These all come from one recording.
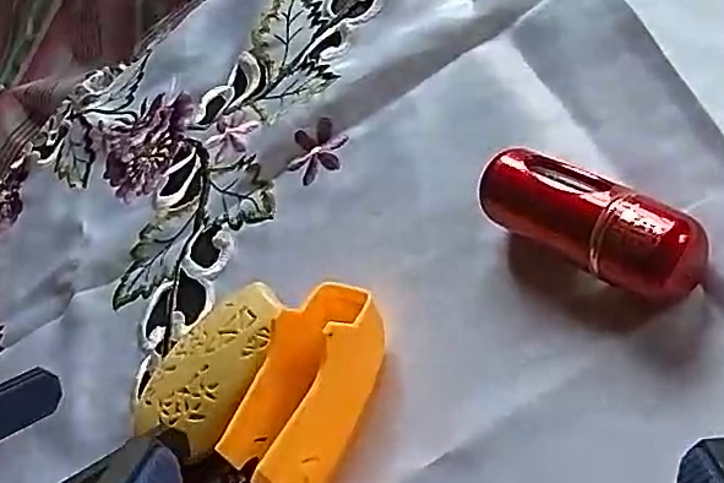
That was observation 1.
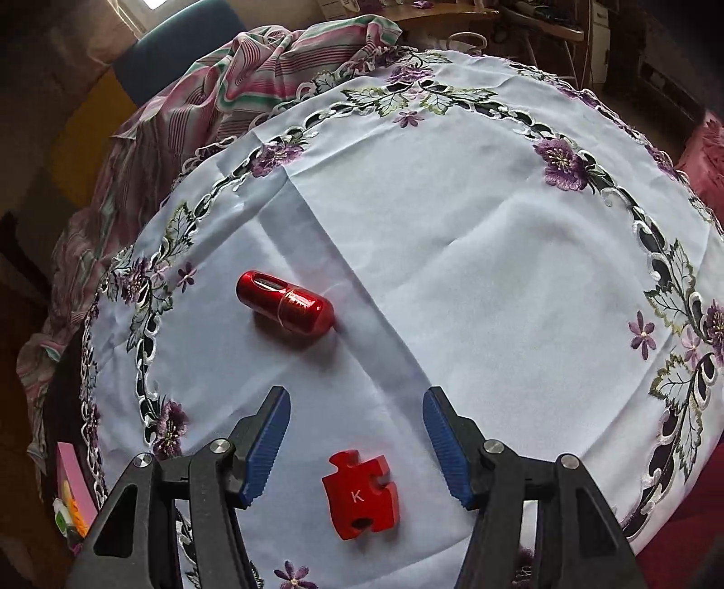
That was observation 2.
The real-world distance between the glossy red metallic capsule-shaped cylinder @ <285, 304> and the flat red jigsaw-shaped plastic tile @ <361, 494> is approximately 10.9 cm.
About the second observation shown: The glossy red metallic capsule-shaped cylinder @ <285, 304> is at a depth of 15.5 cm.
